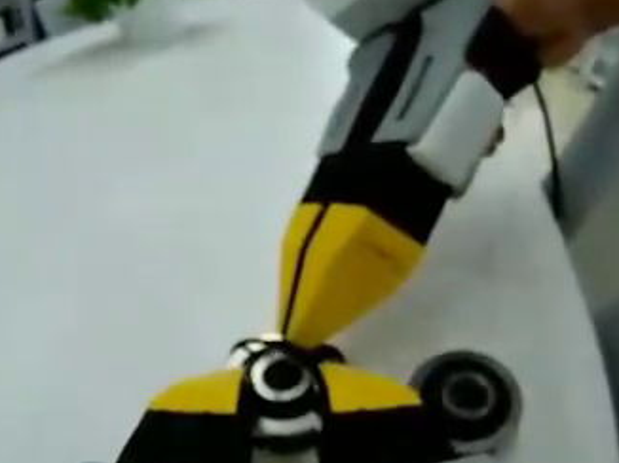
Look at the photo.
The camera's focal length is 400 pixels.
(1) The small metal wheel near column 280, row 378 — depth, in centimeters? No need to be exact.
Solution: I'd say 13 cm.
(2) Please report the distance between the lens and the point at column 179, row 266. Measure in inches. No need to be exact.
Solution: 8 in or so.
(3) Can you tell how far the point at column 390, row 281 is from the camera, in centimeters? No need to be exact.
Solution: 12 cm.
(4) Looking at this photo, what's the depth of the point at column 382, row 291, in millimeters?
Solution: Roughly 122 mm.
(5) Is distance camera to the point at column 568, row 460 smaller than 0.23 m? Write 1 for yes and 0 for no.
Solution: 1
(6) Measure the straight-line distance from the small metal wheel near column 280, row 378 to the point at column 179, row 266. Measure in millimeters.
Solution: roughly 94 mm
